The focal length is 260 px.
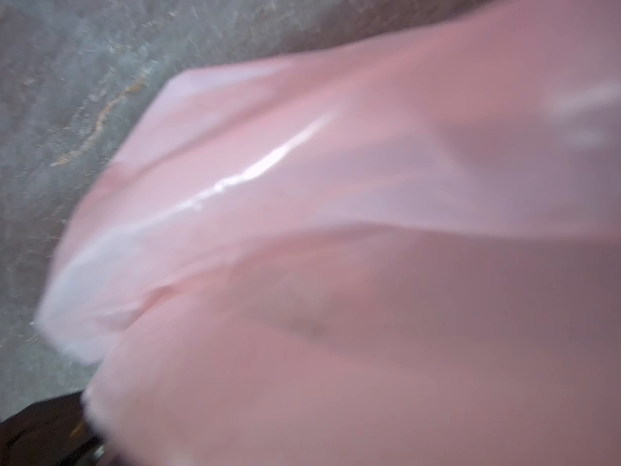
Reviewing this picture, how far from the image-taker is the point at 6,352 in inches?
13.00

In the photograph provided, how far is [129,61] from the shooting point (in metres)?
0.223

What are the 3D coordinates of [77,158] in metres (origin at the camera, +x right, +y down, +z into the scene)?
(-0.254, -0.076, 0.257)

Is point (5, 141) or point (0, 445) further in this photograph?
point (5, 141)

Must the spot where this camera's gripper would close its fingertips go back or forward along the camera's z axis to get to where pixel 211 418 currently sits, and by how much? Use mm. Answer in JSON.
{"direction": "back", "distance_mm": 28}

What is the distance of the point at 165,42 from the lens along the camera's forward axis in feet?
0.677

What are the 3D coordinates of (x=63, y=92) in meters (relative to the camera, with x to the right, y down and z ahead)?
(-0.280, -0.149, 0.264)

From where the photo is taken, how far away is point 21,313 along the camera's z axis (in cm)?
31.1

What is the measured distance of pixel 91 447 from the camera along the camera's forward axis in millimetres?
101

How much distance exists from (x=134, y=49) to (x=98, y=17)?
0.075m

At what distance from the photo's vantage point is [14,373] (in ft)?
1.051

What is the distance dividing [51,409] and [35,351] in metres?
0.309

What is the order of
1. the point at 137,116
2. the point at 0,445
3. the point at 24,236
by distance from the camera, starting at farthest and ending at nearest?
the point at 24,236 → the point at 137,116 → the point at 0,445

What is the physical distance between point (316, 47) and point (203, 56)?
9.5 centimetres

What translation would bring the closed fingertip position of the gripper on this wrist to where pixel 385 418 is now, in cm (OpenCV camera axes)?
(4.8, 3.9, 4.5)

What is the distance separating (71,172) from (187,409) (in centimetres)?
27.6

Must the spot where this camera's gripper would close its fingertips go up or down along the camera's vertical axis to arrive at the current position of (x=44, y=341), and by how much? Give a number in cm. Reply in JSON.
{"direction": "down", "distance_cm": 7.6}

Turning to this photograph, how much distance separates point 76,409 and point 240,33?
8.86 inches

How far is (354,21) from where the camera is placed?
0.152m

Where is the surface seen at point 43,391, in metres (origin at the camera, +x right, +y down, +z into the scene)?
(-0.327, 0.182, 0.292)

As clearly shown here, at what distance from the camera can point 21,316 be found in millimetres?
311

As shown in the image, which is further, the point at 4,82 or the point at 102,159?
the point at 4,82

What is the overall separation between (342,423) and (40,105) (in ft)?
1.459

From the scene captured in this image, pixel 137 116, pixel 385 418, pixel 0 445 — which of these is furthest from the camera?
pixel 137 116

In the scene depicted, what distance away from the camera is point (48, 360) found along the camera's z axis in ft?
0.941

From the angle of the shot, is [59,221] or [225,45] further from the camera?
[59,221]

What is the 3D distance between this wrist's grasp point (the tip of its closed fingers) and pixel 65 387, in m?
0.344
